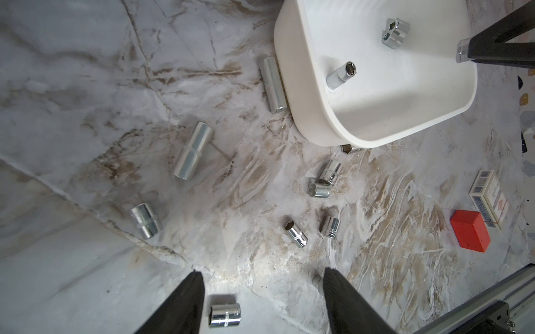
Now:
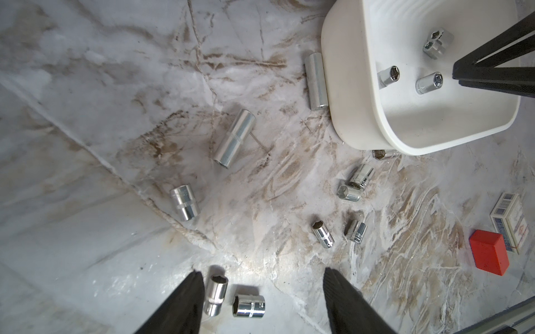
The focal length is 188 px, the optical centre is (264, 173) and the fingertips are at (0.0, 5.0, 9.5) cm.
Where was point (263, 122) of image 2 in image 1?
[222, 131]
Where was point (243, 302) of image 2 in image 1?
[217, 312]
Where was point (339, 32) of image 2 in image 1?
[286, 35]
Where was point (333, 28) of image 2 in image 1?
[281, 32]
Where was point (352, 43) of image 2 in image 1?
[297, 45]
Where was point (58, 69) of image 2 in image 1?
out of view
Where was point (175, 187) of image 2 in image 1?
[134, 206]
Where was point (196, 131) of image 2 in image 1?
[153, 147]
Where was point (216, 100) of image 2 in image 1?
[171, 115]
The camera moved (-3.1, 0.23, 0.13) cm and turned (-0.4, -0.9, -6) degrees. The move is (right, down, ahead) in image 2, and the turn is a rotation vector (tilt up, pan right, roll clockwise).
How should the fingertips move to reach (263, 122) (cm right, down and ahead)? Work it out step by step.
Match in image 1: (222, 131)
Lens distortion: small
Without the rotation = (222, 131) rotated by (0.4, 0.9, 6) degrees = (230, 126)
Parallax in x = 230 - 263 = -33 px
Pixels from centre = 230 - 264 = -34 px
Depth = (focal length · move right - pixels from centre · move ahead) / parallax = (188 · (-3.1) - (-34) · 0.13) / (-33) = (-582.8 - (-4.42)) / (-33) = -578.38 / (-33) = 17.5 cm
Right of the camera ≈ -0.1 cm
Down from the camera ≈ -4.4 cm
From the fingertips = (right, down, depth) - fingertips = (-0.1, -4.4, 17.5) - (0.0, 5.0, 9.5) = (-0.1, -9.4, 8.0) cm
Between the fingers? no
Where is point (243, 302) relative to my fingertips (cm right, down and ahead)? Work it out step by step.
Match in image 1: (217, 312)
Lens distortion: small
Without the rotation = (217, 312) rotated by (0.4, 0.9, 6) degrees = (206, 304)
Parallax in x = 206 - 243 = -37 px
Pixels from centre = 206 - 264 = -58 px
Depth = (focal length · move right - pixels from centre · move ahead) / parallax = (188 · (-3.1) - (-58) · 0.13) / (-37) = (-582.8 - (-7.54)) / (-37) = -575.26 / (-37) = 15.5 cm
Right of the camera ≈ -1.7 cm
Down from the camera ≈ 9.9 cm
From the fingertips = (right, down, depth) - fingertips = (-1.7, 9.9, 15.5) - (0.0, 5.0, 9.5) = (-1.7, 4.9, 6.0) cm
Between the fingers? no
